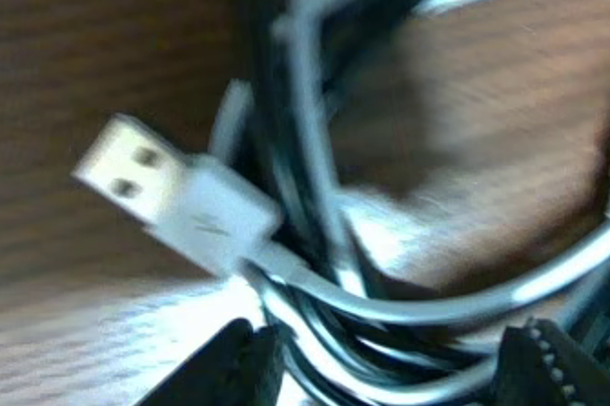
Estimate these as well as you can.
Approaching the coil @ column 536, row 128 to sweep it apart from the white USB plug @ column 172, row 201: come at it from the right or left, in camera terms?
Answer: Left
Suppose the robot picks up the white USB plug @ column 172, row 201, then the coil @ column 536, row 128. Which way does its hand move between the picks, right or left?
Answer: Right
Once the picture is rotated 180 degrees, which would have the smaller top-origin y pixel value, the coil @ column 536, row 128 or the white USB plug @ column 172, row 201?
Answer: The white USB plug
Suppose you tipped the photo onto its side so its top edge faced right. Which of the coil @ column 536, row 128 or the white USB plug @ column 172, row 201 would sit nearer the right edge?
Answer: The coil
